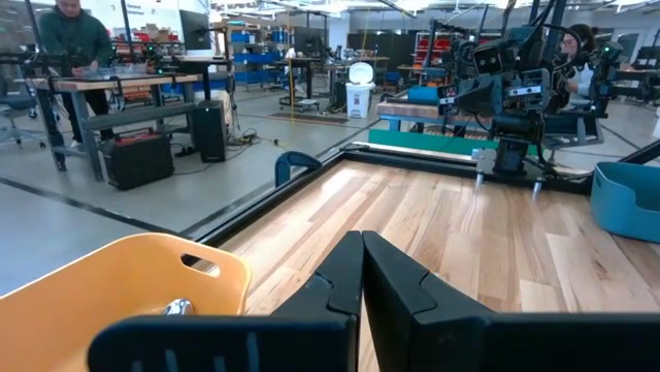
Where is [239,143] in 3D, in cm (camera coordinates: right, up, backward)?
(-117.9, 58.1, -426.1)

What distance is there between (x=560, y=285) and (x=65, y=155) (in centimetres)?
440.1

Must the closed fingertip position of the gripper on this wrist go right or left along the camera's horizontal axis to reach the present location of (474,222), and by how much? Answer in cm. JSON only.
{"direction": "right", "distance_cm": 21.4}

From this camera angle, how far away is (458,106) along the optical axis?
0.509m

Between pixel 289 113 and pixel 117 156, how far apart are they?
3.403m

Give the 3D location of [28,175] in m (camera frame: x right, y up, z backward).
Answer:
(-2.893, 0.129, -3.145)

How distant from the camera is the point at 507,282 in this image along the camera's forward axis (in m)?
0.385

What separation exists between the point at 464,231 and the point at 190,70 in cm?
423.1

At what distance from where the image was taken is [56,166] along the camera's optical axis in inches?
132.96

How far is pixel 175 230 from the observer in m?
2.226

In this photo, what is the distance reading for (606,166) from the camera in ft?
1.835

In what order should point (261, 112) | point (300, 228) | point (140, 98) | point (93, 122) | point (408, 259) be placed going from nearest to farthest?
point (408, 259)
point (300, 228)
point (93, 122)
point (140, 98)
point (261, 112)

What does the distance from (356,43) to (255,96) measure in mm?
2066

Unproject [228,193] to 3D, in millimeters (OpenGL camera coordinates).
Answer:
(-879, -43, -2829)

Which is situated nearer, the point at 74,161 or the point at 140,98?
the point at 74,161

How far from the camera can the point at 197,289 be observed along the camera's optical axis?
1.005ft

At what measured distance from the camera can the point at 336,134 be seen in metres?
4.804

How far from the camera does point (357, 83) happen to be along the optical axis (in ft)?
18.373

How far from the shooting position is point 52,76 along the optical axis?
2.938 meters

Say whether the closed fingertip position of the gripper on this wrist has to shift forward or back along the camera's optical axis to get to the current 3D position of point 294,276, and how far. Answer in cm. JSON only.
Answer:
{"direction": "forward", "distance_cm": 27.9}

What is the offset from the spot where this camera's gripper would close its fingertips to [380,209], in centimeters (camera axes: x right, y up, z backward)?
(7.0, -1.5, -45.3)

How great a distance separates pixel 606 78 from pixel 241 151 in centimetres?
344.0

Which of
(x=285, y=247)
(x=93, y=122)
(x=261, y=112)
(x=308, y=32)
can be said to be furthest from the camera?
(x=261, y=112)

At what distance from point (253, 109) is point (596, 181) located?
19.213 feet

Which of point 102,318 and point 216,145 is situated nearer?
point 102,318

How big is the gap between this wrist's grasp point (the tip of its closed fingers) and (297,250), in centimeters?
34.2

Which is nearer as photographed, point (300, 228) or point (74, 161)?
point (300, 228)
